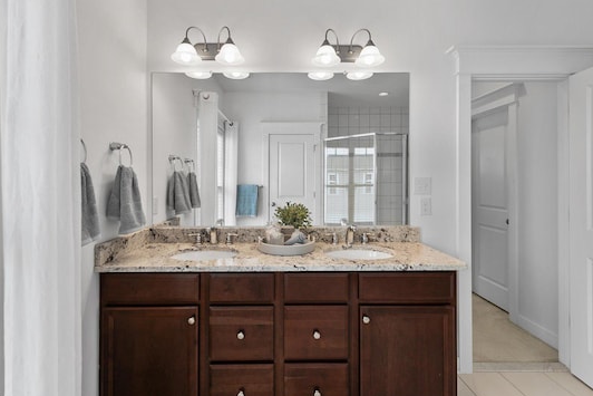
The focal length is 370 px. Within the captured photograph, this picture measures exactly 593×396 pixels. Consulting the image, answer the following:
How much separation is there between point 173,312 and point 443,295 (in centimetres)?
131

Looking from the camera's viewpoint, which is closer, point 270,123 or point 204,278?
point 204,278

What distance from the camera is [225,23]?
2.36 metres

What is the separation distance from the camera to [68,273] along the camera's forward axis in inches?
46.2

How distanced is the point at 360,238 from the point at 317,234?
11.0 inches

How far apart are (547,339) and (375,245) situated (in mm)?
1675

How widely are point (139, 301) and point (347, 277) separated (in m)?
1.01

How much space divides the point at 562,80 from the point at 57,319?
3.04 metres

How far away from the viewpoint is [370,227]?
243 cm

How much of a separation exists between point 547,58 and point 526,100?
0.76 m

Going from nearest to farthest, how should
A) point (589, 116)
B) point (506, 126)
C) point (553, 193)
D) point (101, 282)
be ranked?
point (101, 282) < point (589, 116) < point (553, 193) < point (506, 126)

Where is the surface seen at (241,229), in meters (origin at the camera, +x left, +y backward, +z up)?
(0.36, -2.40, -0.20)

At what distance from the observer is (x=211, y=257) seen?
2189 millimetres

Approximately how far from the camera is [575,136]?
7.75ft

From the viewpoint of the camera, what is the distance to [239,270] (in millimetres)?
1785

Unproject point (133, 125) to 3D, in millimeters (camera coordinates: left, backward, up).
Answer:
(978, -2151, 434)

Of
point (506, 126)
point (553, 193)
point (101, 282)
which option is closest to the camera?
point (101, 282)

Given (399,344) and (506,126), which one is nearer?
(399,344)

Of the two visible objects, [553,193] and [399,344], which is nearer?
[399,344]

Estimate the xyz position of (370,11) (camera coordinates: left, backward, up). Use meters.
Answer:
(-0.48, -2.40, 1.22)

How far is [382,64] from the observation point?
242cm

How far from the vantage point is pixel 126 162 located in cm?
208

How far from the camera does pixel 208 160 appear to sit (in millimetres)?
2402
